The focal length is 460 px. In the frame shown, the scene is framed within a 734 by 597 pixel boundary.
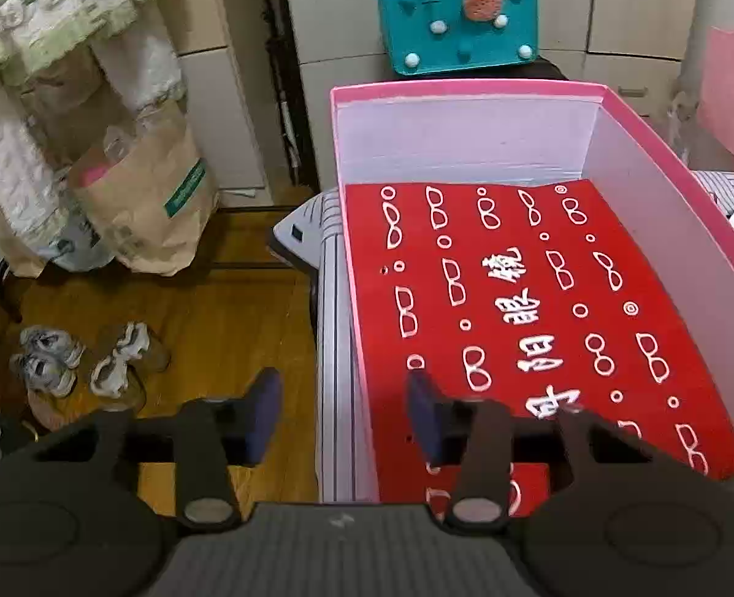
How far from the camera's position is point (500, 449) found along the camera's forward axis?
0.260ft

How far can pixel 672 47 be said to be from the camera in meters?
0.895

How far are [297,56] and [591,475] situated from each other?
1.093 metres

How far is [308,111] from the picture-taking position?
102.9 cm

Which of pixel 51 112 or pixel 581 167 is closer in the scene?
pixel 581 167

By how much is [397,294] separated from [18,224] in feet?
2.453

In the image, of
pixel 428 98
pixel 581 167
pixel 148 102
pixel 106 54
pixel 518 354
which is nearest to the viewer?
pixel 518 354

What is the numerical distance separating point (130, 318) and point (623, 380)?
4.023 ft

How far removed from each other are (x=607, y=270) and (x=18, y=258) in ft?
4.488

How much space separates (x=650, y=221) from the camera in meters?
0.262

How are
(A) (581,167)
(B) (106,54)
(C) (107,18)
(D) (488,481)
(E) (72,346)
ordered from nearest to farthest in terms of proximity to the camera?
(D) (488,481)
(A) (581,167)
(C) (107,18)
(B) (106,54)
(E) (72,346)

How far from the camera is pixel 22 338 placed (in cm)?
104.0

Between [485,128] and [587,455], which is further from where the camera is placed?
[485,128]

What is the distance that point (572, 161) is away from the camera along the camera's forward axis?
1.071ft

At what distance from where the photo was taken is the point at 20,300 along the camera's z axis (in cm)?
120.7

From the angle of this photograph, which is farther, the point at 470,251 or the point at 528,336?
the point at 470,251

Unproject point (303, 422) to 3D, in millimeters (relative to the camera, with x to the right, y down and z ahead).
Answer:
(-132, 265, 946)

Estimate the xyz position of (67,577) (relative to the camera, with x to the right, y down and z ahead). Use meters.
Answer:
(-0.036, 0.036, 0.040)

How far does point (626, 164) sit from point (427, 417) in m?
0.268

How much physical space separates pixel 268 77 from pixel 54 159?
680 millimetres

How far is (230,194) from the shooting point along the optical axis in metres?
1.327

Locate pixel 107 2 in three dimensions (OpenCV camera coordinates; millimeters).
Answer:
(-483, -553, 624)

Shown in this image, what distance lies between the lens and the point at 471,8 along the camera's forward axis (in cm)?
66.8
